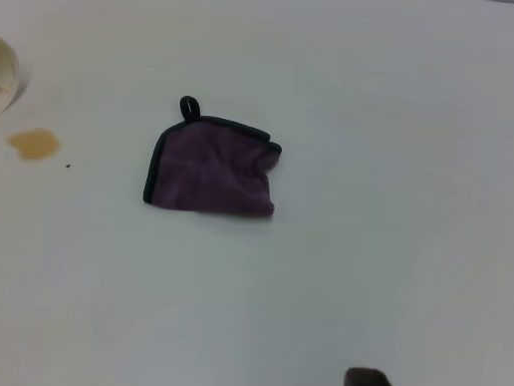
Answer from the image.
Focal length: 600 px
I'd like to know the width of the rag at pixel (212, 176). Looks like 118 millimeters.
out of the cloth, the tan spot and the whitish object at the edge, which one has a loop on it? cloth
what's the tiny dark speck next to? it's next to the tan spot on the pale surface.
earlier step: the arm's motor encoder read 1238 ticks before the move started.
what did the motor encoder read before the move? 1238 ticks
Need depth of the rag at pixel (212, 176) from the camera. Its depth is about 568 millimeters.
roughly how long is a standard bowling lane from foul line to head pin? about 60 feet
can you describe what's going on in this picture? a dark purple cloth with black edging and a small loop lies folded on a plain, pale surface. over on the left there's a tan spot with a tiny dark speck by it, and part of a whitish object is cut off at the edge. something dark pokes in at the bottom, probably part of the gripper.
